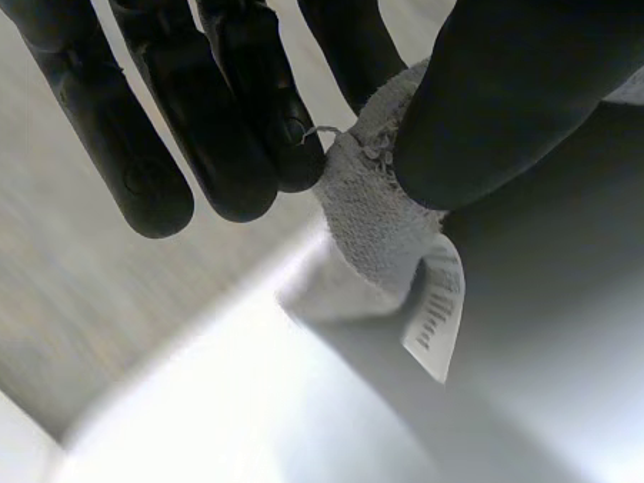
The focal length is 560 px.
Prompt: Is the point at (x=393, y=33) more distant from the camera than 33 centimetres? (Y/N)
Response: Y

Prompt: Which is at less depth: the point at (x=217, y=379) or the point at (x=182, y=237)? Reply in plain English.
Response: The point at (x=217, y=379), I think.

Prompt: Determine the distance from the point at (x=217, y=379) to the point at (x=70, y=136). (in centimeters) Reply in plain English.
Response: Roughly 27 centimetres.

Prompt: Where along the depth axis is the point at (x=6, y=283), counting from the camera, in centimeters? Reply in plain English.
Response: Somewhere near 54 centimetres.

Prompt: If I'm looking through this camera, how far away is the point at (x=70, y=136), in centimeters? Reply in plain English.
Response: Looks like 53 centimetres.

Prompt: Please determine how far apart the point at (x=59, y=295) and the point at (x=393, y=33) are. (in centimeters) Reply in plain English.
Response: Straight line: 44 centimetres.

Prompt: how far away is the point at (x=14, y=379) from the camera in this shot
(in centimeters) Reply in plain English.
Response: 56 centimetres.

